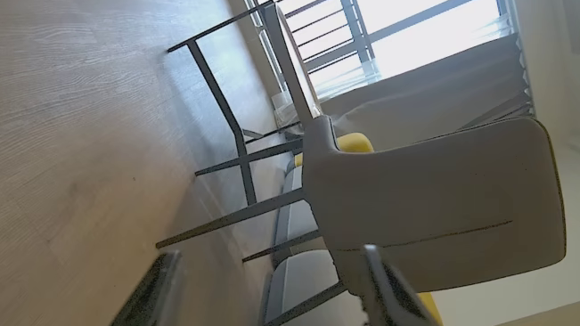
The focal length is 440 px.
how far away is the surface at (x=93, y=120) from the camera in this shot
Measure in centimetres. 108.8
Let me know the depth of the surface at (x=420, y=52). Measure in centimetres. 398.9
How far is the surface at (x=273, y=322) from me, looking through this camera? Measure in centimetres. 125.0
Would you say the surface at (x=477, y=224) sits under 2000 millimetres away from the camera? yes
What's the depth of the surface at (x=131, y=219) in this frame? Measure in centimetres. 105.5
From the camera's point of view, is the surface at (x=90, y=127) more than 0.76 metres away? yes
